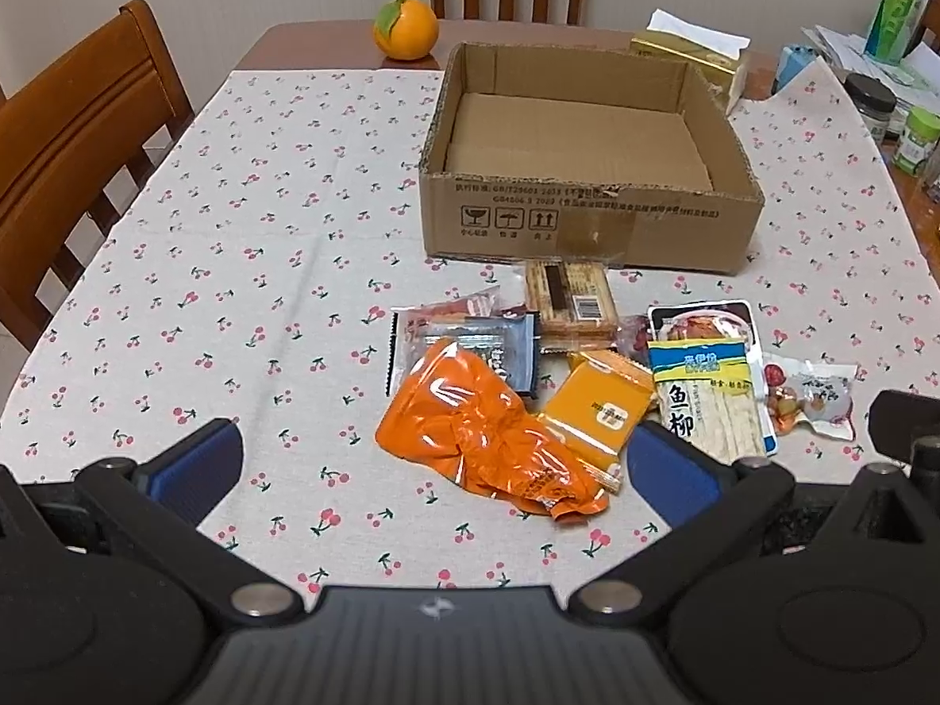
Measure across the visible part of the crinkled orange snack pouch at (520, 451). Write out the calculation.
Real span ≈ 13.5 cm
Edges: (402, 385), (607, 501)
Apparent span = √((607 − 402)² + (501 − 385)²) = 236 px
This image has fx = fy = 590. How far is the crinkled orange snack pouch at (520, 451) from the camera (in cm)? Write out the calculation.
Depth = focal length × real span ÷ apparent span = 590 × 13.5 ÷ 236 = 33.8 cm
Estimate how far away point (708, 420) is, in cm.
32.2
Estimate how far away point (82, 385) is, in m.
0.38
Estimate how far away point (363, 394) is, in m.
0.37
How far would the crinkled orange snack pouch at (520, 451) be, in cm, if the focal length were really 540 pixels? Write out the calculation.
Depth = focal length × real span ÷ apparent span = 540 × 13.5 ÷ 236 = 30.9 cm
